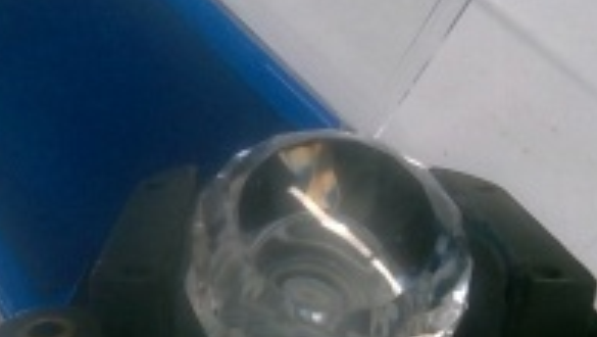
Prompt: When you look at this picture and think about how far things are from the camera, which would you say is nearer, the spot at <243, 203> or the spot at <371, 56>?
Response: The spot at <243, 203>.

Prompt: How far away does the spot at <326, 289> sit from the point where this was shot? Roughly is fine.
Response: 3 inches.

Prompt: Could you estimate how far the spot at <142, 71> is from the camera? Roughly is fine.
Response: 6 inches.

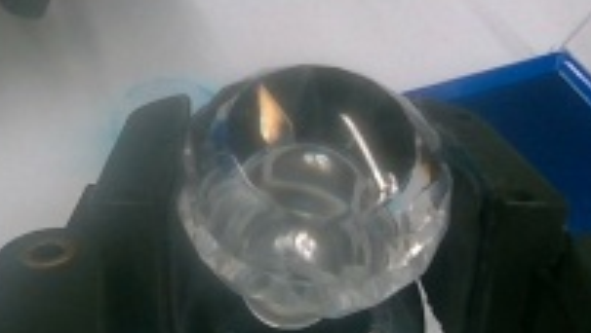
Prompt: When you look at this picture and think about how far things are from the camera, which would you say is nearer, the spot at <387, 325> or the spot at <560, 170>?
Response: The spot at <387, 325>.

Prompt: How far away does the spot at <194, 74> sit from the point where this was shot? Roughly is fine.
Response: 11 inches.

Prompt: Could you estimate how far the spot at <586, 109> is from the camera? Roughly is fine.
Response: 10 inches.

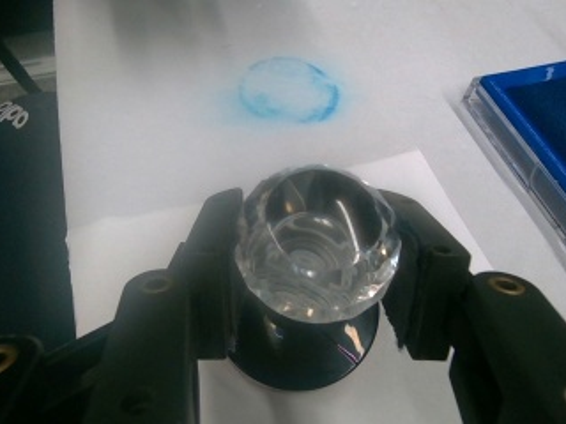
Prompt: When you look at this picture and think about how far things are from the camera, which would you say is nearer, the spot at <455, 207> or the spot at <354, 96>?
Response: The spot at <455, 207>.

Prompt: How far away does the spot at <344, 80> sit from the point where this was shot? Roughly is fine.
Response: 8 inches.

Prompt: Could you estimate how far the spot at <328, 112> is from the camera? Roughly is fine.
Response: 7 inches.

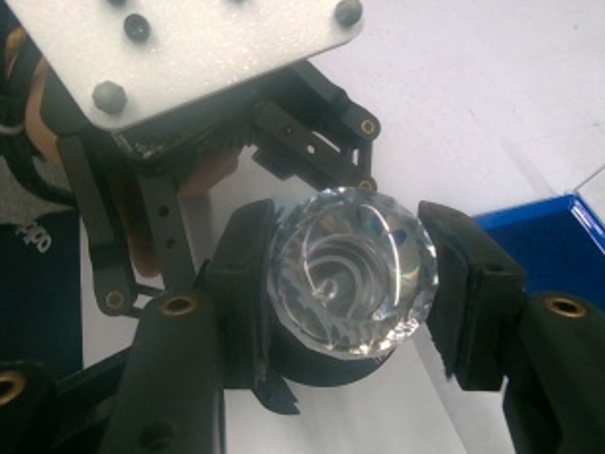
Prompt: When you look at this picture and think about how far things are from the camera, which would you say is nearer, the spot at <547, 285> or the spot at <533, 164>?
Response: The spot at <547, 285>.

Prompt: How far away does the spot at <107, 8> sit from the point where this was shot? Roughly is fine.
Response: 3 inches.

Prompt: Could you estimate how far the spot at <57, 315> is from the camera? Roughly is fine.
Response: 10 inches.

